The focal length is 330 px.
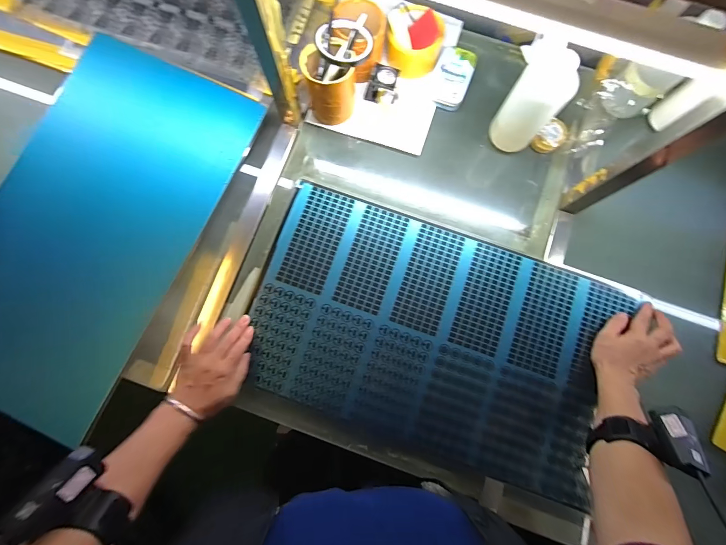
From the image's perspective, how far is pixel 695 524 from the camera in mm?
534

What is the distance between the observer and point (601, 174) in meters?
0.48

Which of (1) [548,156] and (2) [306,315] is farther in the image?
(1) [548,156]

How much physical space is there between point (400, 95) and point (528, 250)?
362 mm

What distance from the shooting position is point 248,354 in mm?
503

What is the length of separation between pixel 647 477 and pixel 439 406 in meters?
0.25

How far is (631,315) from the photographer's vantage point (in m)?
0.53

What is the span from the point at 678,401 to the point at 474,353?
0.36 meters

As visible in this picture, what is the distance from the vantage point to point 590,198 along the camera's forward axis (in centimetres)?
51.2

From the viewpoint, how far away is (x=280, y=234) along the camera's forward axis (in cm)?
55.3

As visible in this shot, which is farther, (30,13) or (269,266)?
(30,13)

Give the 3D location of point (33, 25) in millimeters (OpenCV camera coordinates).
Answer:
(-602, -451, 597)

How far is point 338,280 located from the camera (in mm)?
540

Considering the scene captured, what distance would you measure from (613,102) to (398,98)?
371 millimetres

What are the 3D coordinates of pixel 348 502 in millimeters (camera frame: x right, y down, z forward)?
(-13, 198, 281)

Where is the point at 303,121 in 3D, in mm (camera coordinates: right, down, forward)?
(-107, -273, 589)

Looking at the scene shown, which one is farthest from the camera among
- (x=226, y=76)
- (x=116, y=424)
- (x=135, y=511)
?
(x=226, y=76)

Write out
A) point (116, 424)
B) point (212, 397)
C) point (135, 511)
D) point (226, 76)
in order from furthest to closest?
point (226, 76) > point (116, 424) > point (212, 397) > point (135, 511)

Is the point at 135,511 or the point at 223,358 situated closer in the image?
the point at 135,511

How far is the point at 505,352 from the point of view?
52.6 centimetres

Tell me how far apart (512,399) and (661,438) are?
0.571 feet

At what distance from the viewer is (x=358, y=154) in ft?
1.94

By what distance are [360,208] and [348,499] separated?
41.3 cm
